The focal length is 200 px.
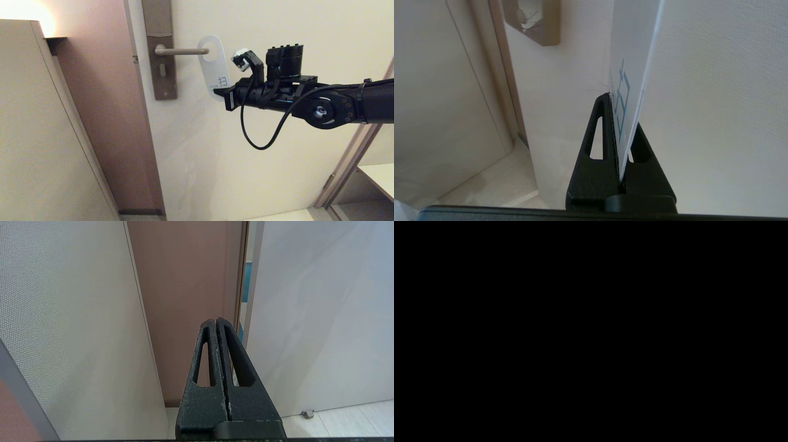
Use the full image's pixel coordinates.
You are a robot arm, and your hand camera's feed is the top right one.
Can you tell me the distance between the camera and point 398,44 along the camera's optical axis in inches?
16.68

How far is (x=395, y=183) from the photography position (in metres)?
0.63

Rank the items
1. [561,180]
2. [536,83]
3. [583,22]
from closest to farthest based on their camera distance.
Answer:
[583,22] < [536,83] < [561,180]

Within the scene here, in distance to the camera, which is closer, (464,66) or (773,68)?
(773,68)

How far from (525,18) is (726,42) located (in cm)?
16.3

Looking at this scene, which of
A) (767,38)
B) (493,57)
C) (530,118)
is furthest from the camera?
(493,57)

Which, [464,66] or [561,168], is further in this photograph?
[464,66]

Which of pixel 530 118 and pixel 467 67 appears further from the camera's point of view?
pixel 467 67

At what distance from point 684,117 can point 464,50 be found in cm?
59.4

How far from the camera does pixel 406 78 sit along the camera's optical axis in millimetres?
472

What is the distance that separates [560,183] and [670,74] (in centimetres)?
43.6

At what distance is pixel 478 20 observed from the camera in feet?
1.71

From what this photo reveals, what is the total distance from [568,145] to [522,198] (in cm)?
72.0

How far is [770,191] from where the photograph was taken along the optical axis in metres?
0.13

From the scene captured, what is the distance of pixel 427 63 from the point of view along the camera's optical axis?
485 mm

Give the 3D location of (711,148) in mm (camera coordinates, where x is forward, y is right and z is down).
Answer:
(155, 98, 29)

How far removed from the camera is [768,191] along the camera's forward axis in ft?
0.43

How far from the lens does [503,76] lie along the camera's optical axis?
27.51 inches

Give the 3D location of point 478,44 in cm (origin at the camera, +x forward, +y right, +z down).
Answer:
(55.4, -32.0, -19.4)

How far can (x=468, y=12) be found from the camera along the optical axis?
1.604ft

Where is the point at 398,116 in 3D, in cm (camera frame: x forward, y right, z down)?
(51.3, -50.8, 1.4)

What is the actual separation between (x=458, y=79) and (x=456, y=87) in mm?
29

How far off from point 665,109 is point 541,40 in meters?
0.13
